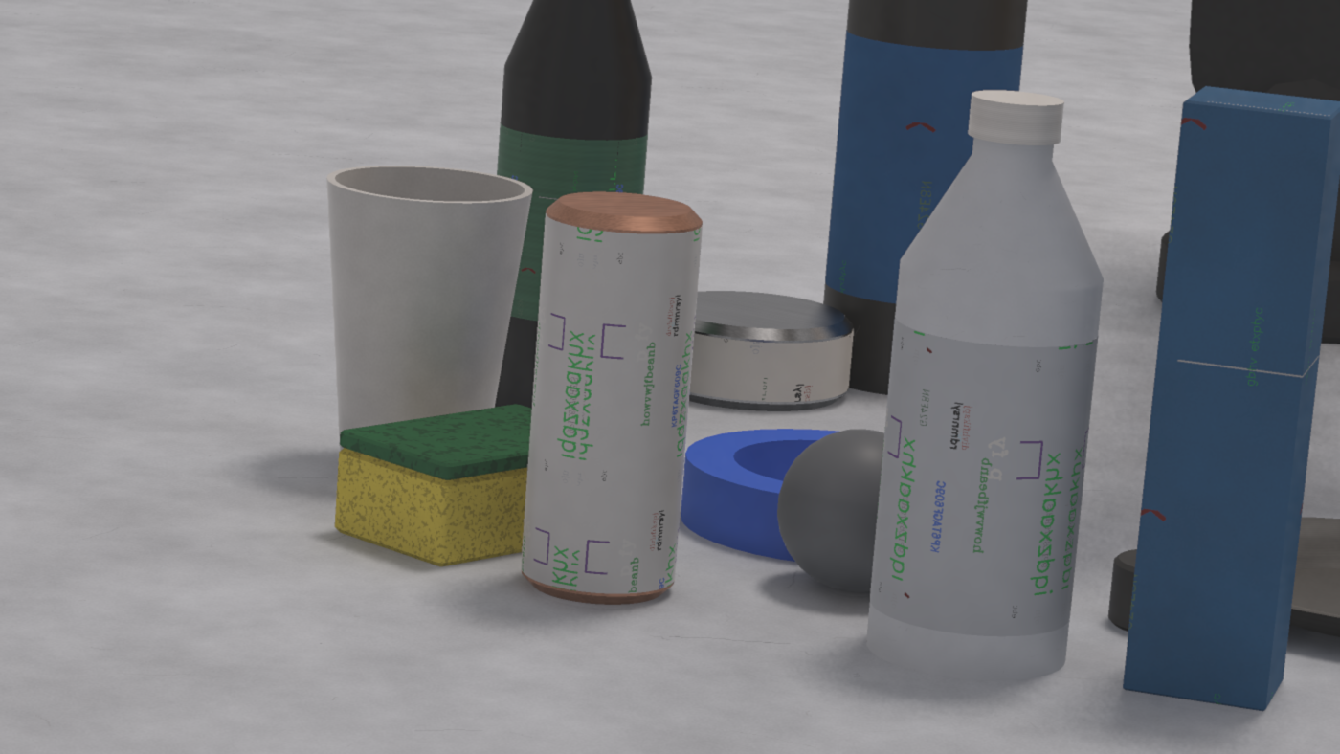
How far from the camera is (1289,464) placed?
1303mm

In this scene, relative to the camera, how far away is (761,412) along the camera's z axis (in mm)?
1694

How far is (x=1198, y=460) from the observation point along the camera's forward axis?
1311mm

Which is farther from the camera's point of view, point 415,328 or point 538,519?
point 415,328

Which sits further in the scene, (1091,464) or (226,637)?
(1091,464)

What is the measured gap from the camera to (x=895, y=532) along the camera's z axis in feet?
4.387

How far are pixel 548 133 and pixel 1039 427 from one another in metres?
0.372

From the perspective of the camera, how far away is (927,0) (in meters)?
1.709

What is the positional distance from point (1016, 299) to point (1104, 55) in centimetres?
162.3

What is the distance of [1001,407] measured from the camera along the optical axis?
1.312 metres

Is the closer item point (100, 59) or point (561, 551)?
point (561, 551)

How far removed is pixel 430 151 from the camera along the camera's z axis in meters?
2.275

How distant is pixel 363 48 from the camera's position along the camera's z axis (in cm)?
265.4

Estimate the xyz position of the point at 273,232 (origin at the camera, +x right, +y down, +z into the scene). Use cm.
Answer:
(-19.4, -7.1, 200.2)

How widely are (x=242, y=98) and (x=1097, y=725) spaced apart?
47.90 inches

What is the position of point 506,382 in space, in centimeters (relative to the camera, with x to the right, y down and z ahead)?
(-6.6, 0.2, 165.6)

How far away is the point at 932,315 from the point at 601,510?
0.139m
